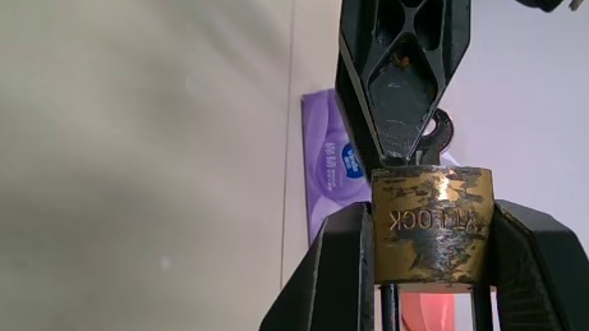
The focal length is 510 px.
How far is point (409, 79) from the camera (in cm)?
10.8
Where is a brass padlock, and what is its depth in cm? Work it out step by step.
Location: (431, 225)
Opposite edges: (373, 225), (490, 223)
Size in the image = √((490 - 373)² + (225 - 223)²) = 117 px
True size ≈ 2.1 cm
Distance from the camera = focal length × true size / size in the image = 510 × 2.1 / 117 = 9.2 cm
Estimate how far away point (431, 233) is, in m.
0.092
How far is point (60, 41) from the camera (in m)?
0.197
